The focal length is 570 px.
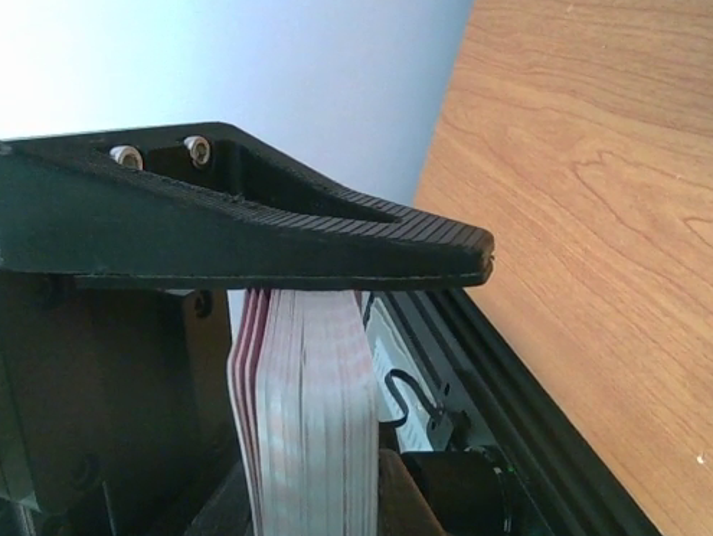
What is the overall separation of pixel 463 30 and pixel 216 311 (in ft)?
1.488

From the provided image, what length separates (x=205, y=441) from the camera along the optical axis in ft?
0.478

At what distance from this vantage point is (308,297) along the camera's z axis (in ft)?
0.269

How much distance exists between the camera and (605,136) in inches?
12.22

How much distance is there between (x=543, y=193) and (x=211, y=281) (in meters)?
0.308

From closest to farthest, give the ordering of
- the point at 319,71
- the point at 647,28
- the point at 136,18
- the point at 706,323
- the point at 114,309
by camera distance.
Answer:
the point at 114,309 → the point at 706,323 → the point at 647,28 → the point at 136,18 → the point at 319,71

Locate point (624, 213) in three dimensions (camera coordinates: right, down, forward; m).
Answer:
(0.134, -0.027, 0.293)

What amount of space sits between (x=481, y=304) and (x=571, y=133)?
0.431 feet

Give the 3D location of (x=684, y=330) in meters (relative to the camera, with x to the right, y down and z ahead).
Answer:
(0.143, 0.027, 0.254)

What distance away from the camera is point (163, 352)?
12.9 centimetres

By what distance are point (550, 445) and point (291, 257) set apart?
0.295 metres

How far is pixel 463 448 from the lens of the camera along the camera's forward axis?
0.403 m

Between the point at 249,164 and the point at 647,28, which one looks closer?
the point at 249,164

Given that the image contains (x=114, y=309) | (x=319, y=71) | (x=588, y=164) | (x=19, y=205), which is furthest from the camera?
(x=319, y=71)

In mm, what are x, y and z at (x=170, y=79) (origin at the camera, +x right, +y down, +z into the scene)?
(-161, -163, 481)

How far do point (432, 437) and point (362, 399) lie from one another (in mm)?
406

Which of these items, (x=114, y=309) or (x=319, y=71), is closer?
(x=114, y=309)

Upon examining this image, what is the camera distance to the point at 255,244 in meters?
0.082

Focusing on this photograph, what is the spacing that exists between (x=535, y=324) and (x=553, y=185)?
0.085m

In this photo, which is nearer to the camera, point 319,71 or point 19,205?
point 19,205

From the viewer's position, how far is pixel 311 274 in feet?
0.272

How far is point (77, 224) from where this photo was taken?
8.1 centimetres

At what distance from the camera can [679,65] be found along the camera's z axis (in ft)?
0.888
